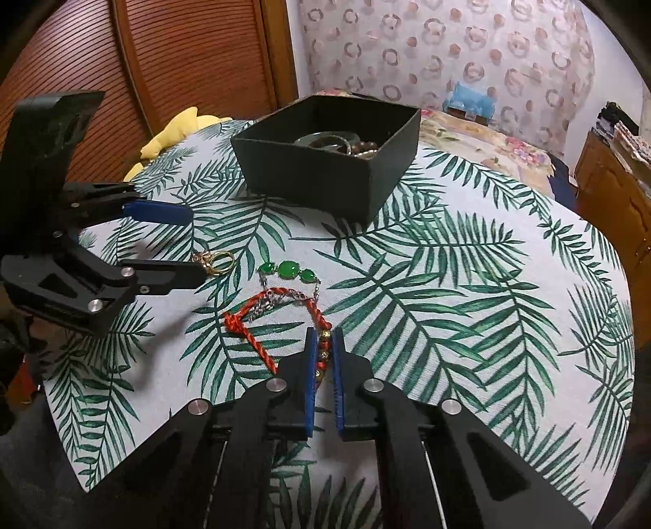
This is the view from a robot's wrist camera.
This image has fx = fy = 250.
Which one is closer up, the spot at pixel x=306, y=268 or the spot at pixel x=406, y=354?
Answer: the spot at pixel x=406, y=354
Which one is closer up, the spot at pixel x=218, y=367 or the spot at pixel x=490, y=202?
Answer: the spot at pixel x=218, y=367
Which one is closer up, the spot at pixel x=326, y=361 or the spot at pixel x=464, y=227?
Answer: the spot at pixel x=326, y=361
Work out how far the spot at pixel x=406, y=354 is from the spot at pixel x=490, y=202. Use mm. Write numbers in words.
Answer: one hundred sixty-six millimetres
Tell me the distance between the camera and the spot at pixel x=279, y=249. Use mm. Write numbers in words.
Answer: one hundred seventy-seven millimetres
